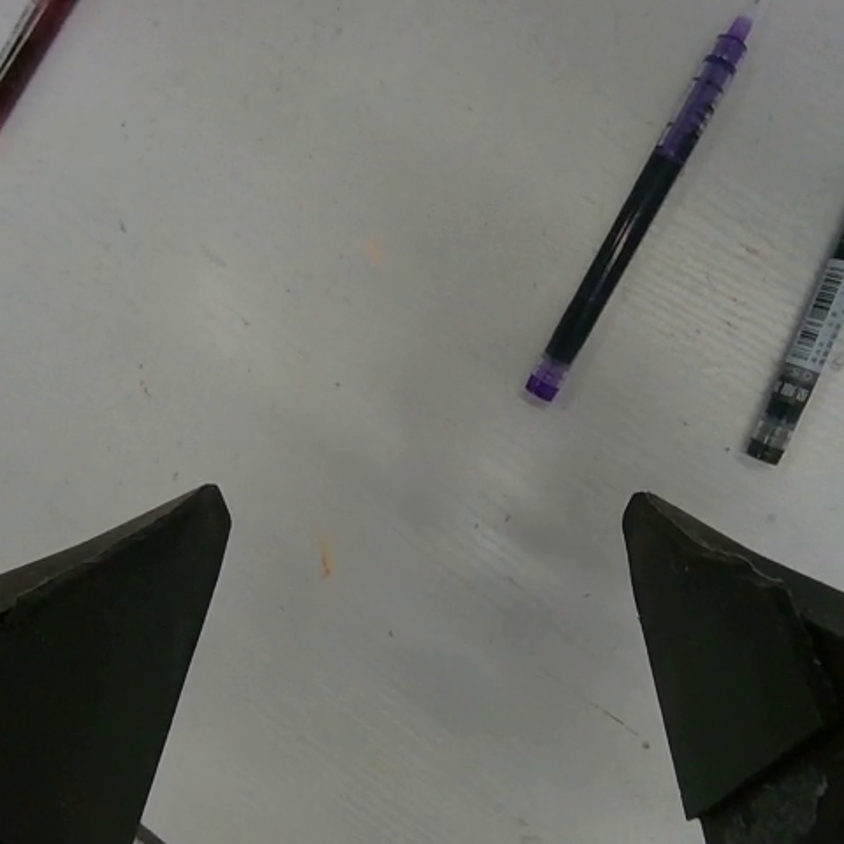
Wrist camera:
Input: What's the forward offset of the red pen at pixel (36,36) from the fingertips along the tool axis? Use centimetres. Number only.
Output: 17.2
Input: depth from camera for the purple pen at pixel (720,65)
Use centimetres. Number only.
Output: 18.5
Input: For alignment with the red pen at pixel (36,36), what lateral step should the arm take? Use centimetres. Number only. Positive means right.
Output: -13.8
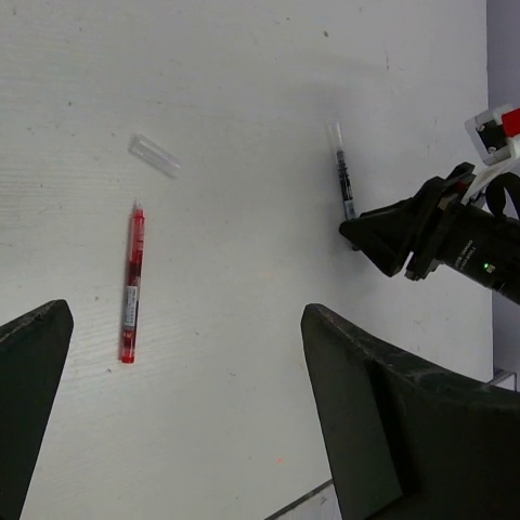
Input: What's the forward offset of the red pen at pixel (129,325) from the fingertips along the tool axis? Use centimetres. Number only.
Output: 8.3
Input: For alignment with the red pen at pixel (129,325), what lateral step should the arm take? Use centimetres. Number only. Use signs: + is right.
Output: -4.8
